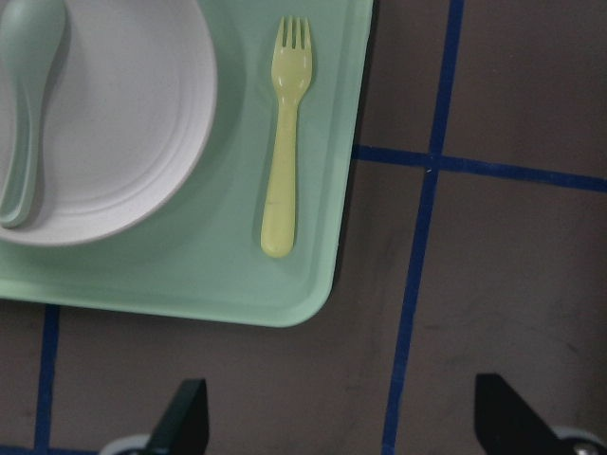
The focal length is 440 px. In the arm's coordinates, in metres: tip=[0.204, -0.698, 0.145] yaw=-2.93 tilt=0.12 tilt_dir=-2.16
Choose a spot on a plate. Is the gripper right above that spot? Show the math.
Plate: at (129, 106)
Spot straight below the gripper: (308, 313)
Offset right in the picture ≈ -0.112 m
Offset up in the picture ≈ 0.137 m
Picture right, in the arm's axes = (cos(yaw), sin(yaw)) = (cos(-2.93), sin(-2.93)) = (-0.978, -0.210)
Picture up, in the arm's axes = (-sin(yaw), cos(yaw)) = (0.210, -0.978)
Move = offset right · picture right + offset up · picture up = -0.112 · (-0.978, -0.210) + 0.137 · (0.210, -0.978) = (0.138, -0.110) m
Target = tip + move = (0.204, -0.698) + (0.138, -0.110) = (0.342, -0.808) m
Distance to move = √(0.138² + (-0.110)²) = 0.176 m
Lined up (within 0.02 m)? 0.176 ≥ 0.02, so no
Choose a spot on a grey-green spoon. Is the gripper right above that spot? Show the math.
Grey-green spoon: at (32, 24)
Spot straight below the gripper: (308, 313)
Offset right in the picture ≈ -0.163 m
Offset up in the picture ≈ 0.181 m
Picture right, in the arm's axes = (cos(yaw), sin(yaw)) = (cos(-2.93), sin(-2.93)) = (-0.978, -0.210)
Picture up, in the arm's axes = (-sin(yaw), cos(yaw)) = (0.210, -0.978)
Move = offset right · picture right + offset up · picture up = -0.163 · (-0.978, -0.210) + 0.181 · (0.210, -0.978) = (0.197, -0.143) m
Target = tip + move = (0.204, -0.698) + (0.197, -0.143) = (0.401, -0.841) m
Distance to move = √(0.197² + (-0.143)²) = 0.243 m
Lined up (within 0.02 m)? 0.243 ≥ 0.02, so no
